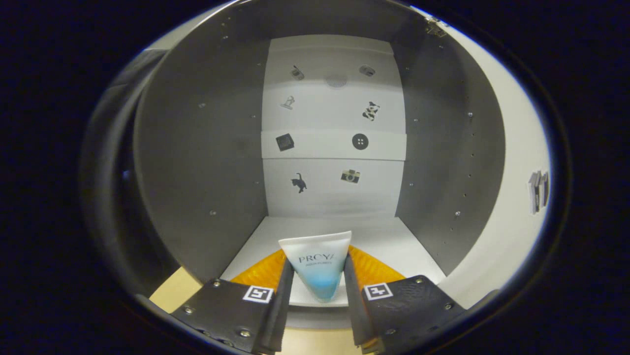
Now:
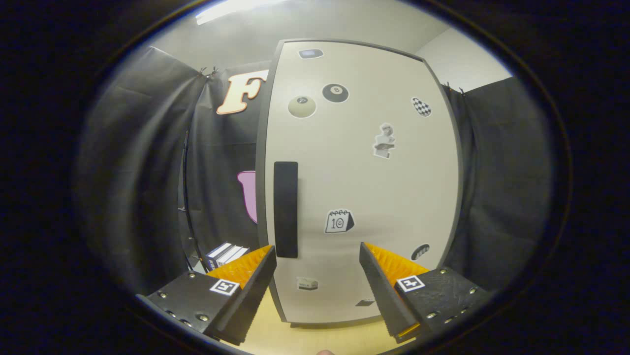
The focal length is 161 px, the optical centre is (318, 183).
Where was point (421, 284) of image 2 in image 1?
on the gripper
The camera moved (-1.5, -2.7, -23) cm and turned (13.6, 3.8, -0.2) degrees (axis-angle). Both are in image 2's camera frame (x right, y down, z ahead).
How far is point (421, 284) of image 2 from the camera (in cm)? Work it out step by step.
Match in image 1: it moves with the camera, so can't triangulate
Estimated depth ≈ 6.0 cm
